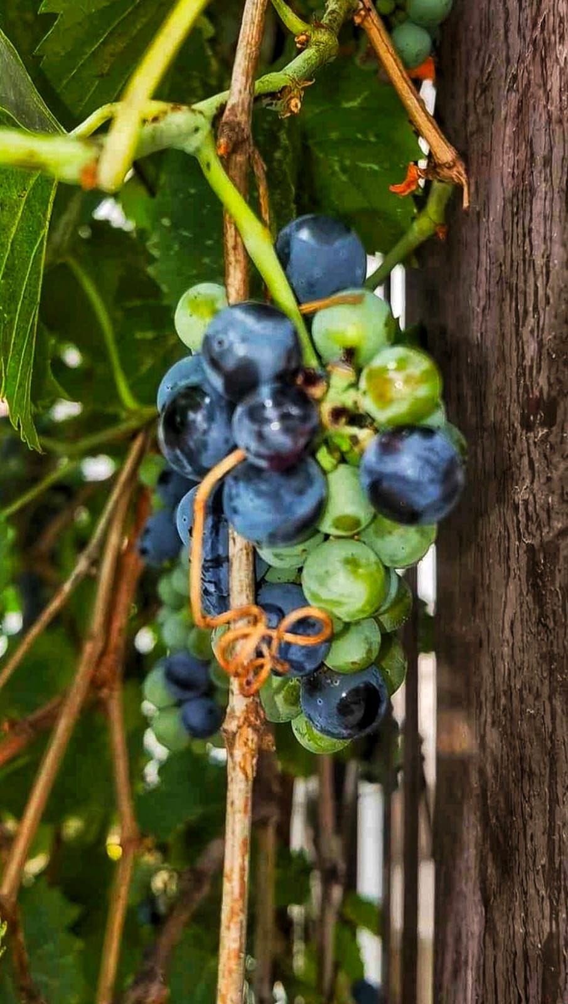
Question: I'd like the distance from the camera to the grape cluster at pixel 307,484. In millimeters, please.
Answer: 215 mm

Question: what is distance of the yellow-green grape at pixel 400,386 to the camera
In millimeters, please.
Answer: 211 mm

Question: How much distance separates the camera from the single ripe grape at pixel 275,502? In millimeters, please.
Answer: 212 mm

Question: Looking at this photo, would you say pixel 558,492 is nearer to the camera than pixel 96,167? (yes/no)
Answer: no

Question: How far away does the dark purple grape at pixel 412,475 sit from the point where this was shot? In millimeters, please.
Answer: 211 mm

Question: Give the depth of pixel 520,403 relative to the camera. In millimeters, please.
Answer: 253 mm

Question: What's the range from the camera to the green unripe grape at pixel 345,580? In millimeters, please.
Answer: 223 mm

